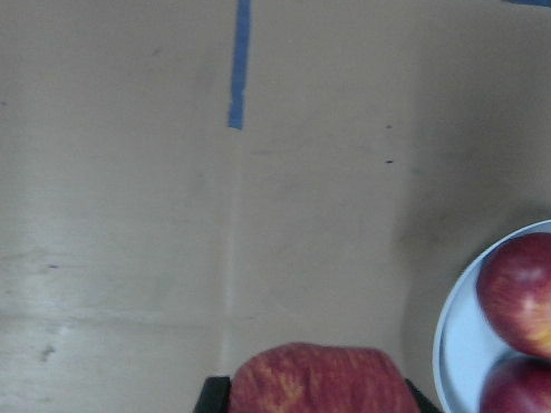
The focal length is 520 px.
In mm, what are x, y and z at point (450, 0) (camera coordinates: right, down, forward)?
(118, -140, 351)

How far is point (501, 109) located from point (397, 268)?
0.432ft

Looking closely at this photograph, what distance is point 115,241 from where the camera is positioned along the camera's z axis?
1.149ft

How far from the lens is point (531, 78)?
35.9cm

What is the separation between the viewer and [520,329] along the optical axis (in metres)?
0.307

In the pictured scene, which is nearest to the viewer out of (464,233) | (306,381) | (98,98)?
(306,381)

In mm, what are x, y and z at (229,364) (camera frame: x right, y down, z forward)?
(-33, 112, 363)

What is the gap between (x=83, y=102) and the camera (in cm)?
34.1

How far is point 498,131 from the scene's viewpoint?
14.20 inches

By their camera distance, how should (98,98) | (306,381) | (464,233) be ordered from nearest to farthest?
1. (306,381)
2. (98,98)
3. (464,233)

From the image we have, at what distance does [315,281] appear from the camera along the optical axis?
0.362m

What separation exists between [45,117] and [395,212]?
0.245 meters

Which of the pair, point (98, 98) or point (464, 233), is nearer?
point (98, 98)

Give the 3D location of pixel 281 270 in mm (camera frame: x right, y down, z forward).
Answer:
(4, 45, 359)

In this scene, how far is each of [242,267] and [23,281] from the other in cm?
14.8

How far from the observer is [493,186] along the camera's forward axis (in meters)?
0.364

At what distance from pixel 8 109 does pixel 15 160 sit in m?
0.033

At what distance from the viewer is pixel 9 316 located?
35.0cm

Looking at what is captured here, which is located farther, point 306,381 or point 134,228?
point 134,228

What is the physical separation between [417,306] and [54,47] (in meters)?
0.304

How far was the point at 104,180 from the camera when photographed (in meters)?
0.346

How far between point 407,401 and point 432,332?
0.865 feet

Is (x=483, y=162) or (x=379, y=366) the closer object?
(x=379, y=366)
